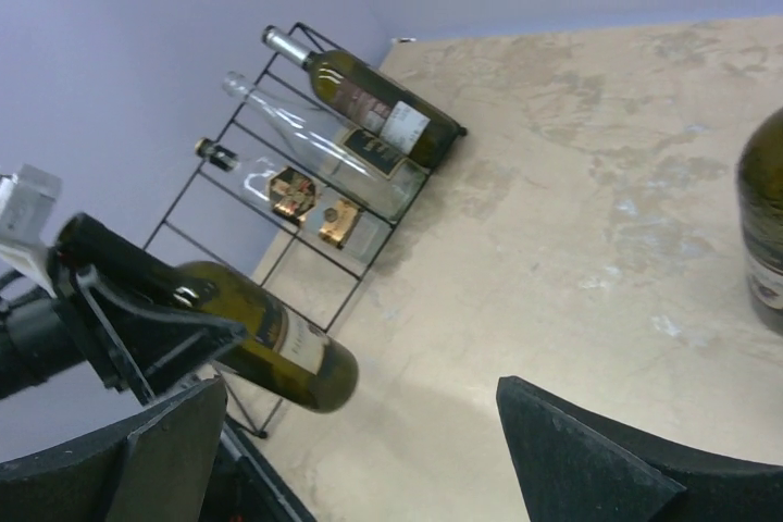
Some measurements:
lateral move to align with the dark bottle at pixel (781, 158) - right 8.1 inches
forward fingertip travel left to the dark bottle at pixel (781, 158) - 4.6 inches
